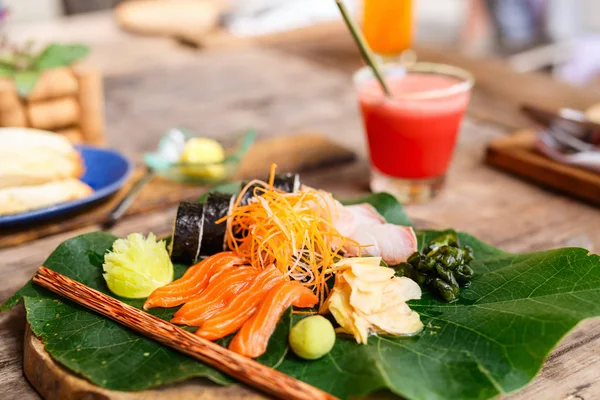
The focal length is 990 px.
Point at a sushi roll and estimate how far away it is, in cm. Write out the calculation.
Position in the image: (210, 224)
Edges: (208, 255), (221, 193)
Apparent span = sqrt((221 - 208)^2 + (255 - 193)^2) = 63 px
Actual span ≈ 4.0 cm
Distance from the camera = focal length * actual span / apparent span = 990 * 4.0 / 63 = 62.9 cm
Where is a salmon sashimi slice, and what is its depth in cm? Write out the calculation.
Position in the image: (192, 281)
Edges: (145, 309), (236, 255)
Apparent span = sqrt((236 - 145)^2 + (309 - 255)^2) = 106 px
Actual span ≈ 6.4 cm
Distance from the camera = focal length * actual span / apparent span = 990 * 6.4 / 106 = 59.8 cm
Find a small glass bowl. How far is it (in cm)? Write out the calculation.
Position in the image: (195, 170)
Edges: (144, 161), (243, 157)
Apparent span = sqrt((243 - 144)^2 + (161 - 157)^2) = 99 px
Actual span ≈ 8.0 cm
Distance from the camera = focal length * actual span / apparent span = 990 * 8.0 / 99 = 80.0 cm
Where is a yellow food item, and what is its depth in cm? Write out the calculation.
Position in the image: (372, 300)
Edges: (335, 282), (422, 324)
Apparent span = sqrt((422 - 335)^2 + (324 - 282)^2) = 97 px
Actual span ≈ 5.4 cm
Distance from the camera = focal length * actual span / apparent span = 990 * 5.4 / 97 = 55.1 cm
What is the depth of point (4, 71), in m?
0.844
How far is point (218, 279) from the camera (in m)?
0.594
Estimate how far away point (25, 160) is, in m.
0.710
